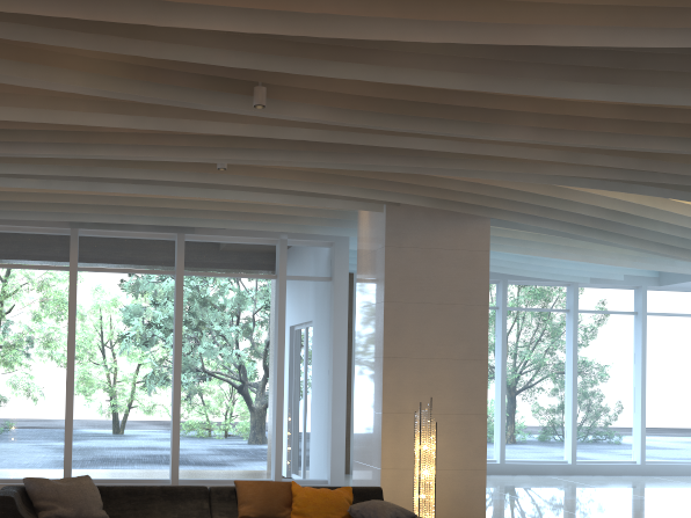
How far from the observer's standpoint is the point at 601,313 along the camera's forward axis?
1934 cm

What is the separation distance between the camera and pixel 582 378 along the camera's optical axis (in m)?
19.1

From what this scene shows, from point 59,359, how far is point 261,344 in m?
2.68

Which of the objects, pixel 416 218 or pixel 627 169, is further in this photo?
pixel 416 218

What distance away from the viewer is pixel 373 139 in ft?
27.7

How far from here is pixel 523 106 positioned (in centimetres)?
800

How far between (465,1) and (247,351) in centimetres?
863

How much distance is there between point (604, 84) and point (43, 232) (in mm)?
8409

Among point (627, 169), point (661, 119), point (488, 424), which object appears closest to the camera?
point (661, 119)

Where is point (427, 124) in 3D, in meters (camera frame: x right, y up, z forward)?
(0.61, 1.01, 7.95)

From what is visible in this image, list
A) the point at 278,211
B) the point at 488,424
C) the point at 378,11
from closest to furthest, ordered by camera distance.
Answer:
the point at 378,11, the point at 278,211, the point at 488,424

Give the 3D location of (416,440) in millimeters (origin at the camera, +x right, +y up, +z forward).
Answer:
(729, -1861, 10443)

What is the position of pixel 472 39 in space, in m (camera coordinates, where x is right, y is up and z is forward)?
(0.71, 1.22, 5.96)

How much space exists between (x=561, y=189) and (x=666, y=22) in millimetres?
6179

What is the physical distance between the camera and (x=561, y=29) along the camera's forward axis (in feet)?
19.7

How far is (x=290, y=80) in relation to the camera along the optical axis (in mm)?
7396

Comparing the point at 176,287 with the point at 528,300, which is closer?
the point at 176,287

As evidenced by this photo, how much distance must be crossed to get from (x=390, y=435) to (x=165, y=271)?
13.3 feet

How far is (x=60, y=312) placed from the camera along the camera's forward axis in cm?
1328

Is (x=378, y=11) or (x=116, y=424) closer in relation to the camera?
(x=378, y=11)

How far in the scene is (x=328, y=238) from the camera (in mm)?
14034

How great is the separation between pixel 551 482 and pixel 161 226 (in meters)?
7.99

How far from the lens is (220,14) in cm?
577
